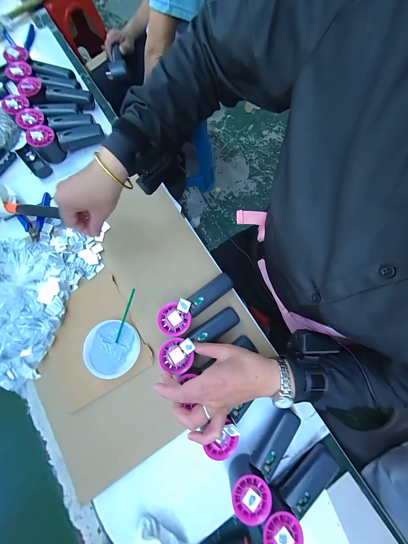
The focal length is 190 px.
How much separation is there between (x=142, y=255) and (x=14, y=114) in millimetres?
445

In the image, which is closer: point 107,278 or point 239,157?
point 107,278

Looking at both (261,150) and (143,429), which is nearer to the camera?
(143,429)

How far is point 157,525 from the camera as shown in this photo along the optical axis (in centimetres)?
30.4

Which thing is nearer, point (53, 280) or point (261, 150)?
point (53, 280)

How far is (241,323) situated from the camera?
1.268 ft

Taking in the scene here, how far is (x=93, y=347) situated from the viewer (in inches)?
14.32

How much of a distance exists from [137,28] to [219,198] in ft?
2.526

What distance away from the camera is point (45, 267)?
380 mm

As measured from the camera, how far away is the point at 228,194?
1.255 metres

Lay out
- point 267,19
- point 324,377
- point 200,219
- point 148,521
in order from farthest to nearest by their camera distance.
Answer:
point 200,219, point 148,521, point 324,377, point 267,19

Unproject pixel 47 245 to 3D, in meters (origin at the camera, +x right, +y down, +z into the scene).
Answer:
(-0.338, -0.056, 0.413)

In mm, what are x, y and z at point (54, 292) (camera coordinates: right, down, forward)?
(-298, 40, 379)

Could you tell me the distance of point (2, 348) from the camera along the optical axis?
351mm

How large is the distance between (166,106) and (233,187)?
1098 millimetres

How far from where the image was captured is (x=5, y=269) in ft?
1.231

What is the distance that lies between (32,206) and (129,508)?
593 millimetres

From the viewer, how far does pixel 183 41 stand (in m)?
0.234

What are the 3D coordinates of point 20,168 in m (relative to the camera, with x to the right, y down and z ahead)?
(-0.454, -0.257, 0.472)

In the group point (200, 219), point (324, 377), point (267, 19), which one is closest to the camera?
point (267, 19)

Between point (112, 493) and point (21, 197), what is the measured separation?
62.3 centimetres

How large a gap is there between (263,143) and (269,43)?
4.476 ft

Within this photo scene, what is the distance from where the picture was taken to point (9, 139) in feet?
1.570
